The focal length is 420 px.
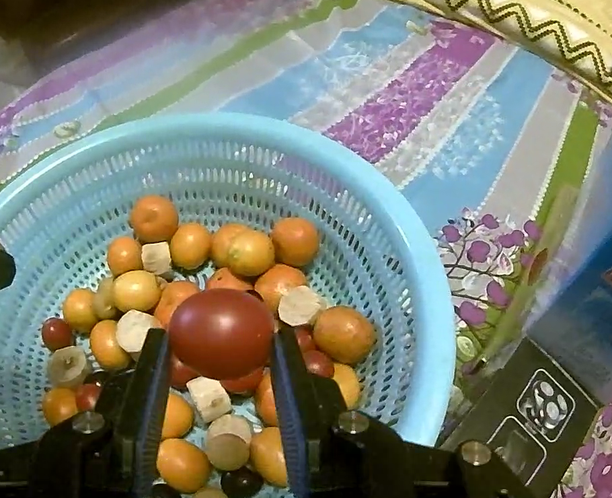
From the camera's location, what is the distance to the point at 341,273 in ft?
1.04

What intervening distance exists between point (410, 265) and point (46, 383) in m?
0.29

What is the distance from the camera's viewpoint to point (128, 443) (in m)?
0.07

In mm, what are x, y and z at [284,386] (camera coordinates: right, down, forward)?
(-4, 34, 98)

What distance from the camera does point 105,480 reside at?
6.1cm

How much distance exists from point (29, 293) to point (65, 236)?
0.06 metres

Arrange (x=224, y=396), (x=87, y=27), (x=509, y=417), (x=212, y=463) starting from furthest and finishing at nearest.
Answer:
(x=87, y=27) > (x=224, y=396) > (x=212, y=463) > (x=509, y=417)

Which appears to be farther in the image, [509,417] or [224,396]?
[224,396]

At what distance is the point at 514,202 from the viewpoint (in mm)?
395

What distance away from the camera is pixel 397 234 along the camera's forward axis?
0.25 m

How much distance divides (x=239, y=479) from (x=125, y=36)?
0.73 m

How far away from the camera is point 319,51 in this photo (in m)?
0.54

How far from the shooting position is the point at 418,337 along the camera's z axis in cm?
21.9

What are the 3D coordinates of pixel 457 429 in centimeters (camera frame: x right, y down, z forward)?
(8.0, 8.8, 18.4)

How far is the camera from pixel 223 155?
0.33m

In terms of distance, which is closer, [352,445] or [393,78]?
[352,445]

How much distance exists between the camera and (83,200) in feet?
1.03

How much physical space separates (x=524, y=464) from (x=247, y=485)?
6.64 inches

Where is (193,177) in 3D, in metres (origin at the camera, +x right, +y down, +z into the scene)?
(-0.094, -0.061, 0.338)

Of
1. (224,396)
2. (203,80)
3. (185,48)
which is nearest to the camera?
(224,396)

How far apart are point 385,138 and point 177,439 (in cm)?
36.5

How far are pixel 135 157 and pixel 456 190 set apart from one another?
31.0cm

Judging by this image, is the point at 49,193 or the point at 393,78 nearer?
the point at 49,193
